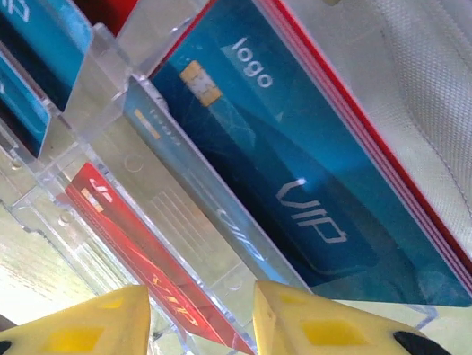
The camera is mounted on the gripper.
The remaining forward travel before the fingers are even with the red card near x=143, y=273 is 4.0 centimeters.
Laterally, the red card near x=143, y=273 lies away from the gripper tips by 2.3 centimeters to the left.
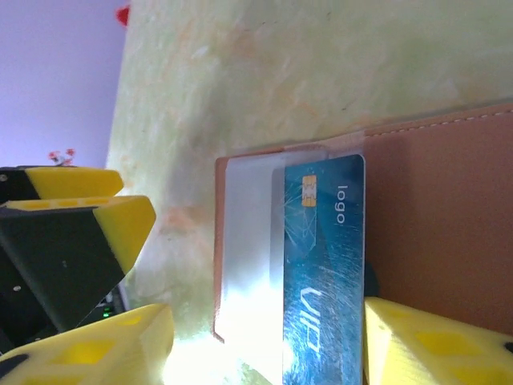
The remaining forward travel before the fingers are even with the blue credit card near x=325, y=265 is 1.0 centimeters.
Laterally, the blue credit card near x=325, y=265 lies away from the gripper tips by 1.9 centimeters to the right.
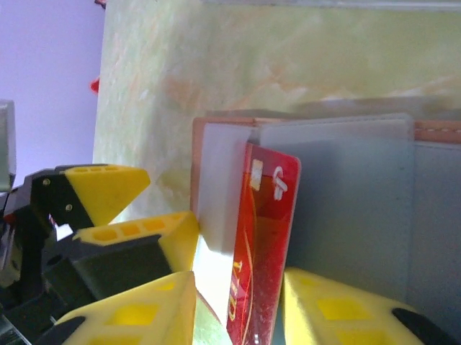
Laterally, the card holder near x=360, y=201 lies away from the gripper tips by 3.7 centimeters to the right.
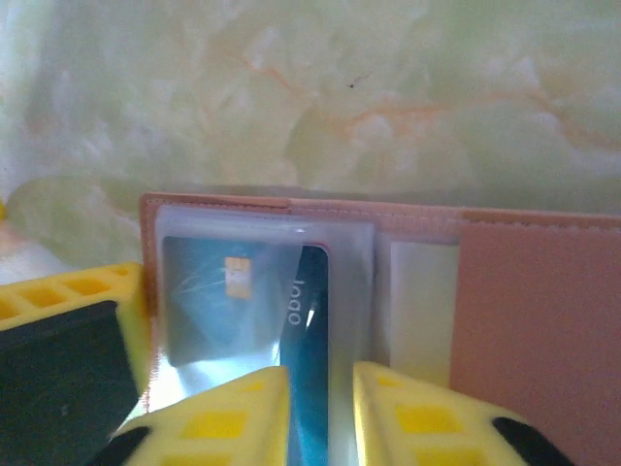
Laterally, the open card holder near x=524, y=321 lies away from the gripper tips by 4.2 centimeters to the right.
